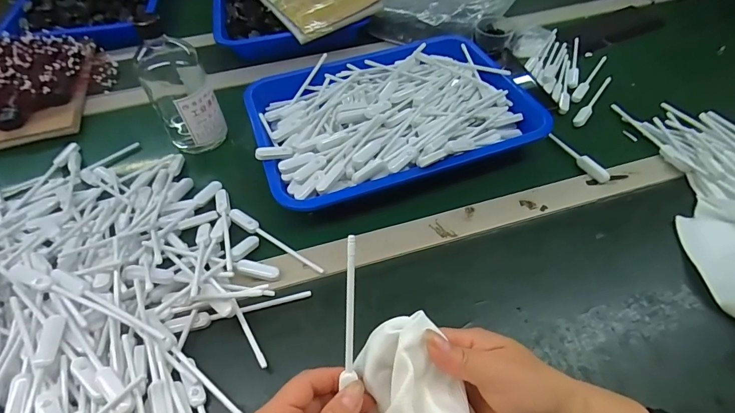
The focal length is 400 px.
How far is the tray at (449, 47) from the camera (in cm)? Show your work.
Opposite edges: (270, 192), (548, 112)
Physical span ~ 39.7 cm
Span in the image = sqrt((548 - 270)**2 + (192 - 112)**2) = 289 px
Depth = focal length * physical span / span in the image = 400 * 39.7 / 289 = 54.9 cm
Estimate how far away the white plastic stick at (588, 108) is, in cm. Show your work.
Opposite edges: (611, 77), (574, 127)
Physical span ~ 9.3 cm
Span in the image = sqrt((611 - 574)**2 + (127 - 77)**2) = 62 px
Depth = focal length * physical span / span in the image = 400 * 9.3 / 62 = 60.0 cm
